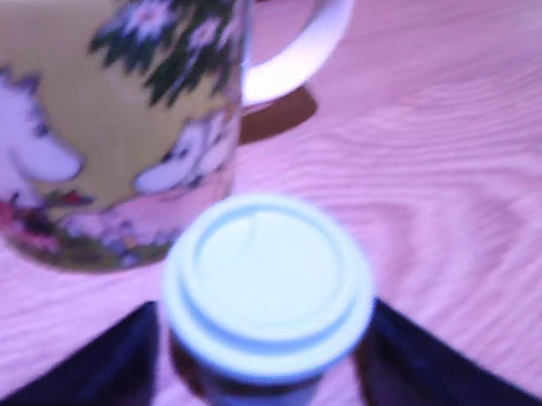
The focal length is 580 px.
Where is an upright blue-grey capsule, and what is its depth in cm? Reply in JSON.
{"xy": [267, 300], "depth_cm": 9.6}
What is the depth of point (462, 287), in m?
0.146
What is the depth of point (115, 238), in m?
0.137
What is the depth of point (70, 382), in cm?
9.1
